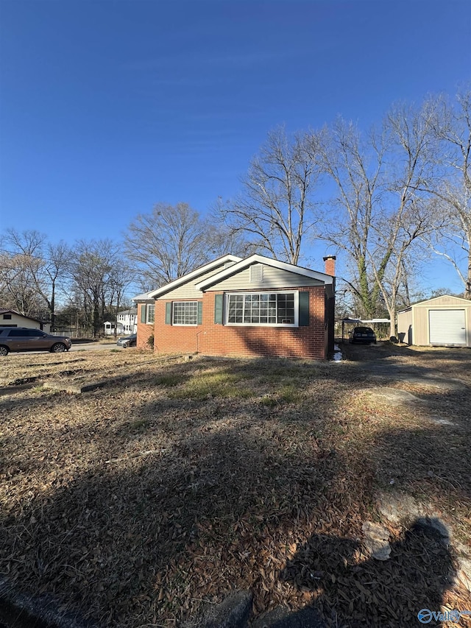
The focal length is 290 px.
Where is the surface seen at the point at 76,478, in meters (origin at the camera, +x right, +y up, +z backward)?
(-1.47, -1.52, -2.69)

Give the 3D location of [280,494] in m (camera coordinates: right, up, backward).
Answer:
(0.36, -1.48, -2.39)

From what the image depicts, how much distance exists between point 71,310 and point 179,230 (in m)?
19.5

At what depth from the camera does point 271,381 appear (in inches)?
251

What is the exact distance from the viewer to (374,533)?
6.61ft

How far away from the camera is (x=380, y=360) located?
1128 cm

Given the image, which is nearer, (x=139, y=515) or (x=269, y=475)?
(x=139, y=515)

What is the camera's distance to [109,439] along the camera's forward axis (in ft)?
11.5

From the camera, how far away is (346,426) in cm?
374

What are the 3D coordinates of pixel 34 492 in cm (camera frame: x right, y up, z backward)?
(-172, -153, -250)

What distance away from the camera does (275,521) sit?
2.12 metres

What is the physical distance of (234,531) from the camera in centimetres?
205

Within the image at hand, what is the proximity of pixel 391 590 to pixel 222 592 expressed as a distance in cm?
94

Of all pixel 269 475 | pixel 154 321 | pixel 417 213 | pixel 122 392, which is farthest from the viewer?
pixel 417 213

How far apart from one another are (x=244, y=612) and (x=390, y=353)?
15.1 meters

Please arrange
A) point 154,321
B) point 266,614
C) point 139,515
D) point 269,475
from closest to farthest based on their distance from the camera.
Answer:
point 266,614, point 139,515, point 269,475, point 154,321

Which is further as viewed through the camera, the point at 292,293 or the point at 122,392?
the point at 292,293

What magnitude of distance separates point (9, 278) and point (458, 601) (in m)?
41.1

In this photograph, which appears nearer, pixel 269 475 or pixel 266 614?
pixel 266 614

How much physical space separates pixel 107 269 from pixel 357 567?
131 ft

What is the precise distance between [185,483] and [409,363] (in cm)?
1011

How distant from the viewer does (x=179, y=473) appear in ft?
8.89

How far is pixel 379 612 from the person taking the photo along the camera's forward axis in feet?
5.00
